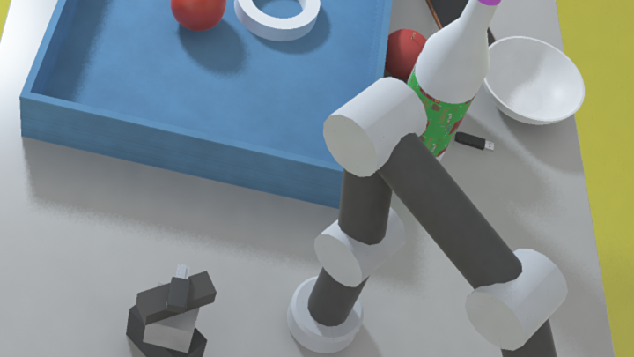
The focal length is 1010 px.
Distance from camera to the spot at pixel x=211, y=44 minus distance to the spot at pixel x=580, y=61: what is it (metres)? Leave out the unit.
-1.33
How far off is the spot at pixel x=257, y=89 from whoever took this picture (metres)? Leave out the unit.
1.27
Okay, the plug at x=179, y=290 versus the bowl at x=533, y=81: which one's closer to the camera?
plug
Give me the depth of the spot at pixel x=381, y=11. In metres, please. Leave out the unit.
1.32
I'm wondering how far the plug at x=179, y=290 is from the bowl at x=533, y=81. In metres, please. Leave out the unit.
0.65
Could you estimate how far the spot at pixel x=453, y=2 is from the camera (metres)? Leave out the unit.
1.43
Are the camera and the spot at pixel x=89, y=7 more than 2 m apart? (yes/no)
No.
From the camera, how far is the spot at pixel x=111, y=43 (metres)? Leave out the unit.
1.26
